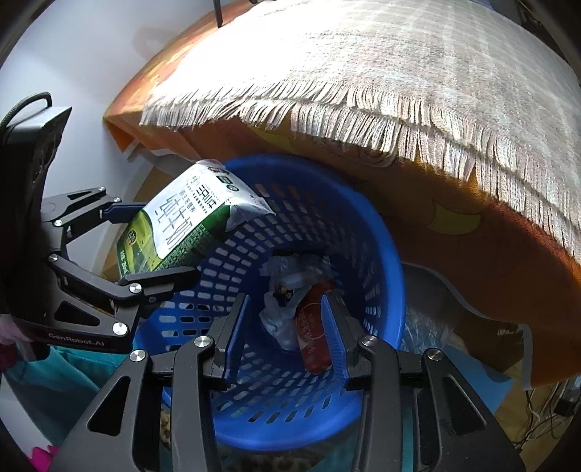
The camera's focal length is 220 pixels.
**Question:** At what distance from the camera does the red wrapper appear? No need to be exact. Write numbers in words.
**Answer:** eleven inches

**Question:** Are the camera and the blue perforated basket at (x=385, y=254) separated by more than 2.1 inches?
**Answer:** yes

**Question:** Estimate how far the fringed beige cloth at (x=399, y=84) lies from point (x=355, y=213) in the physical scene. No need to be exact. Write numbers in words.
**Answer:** four inches

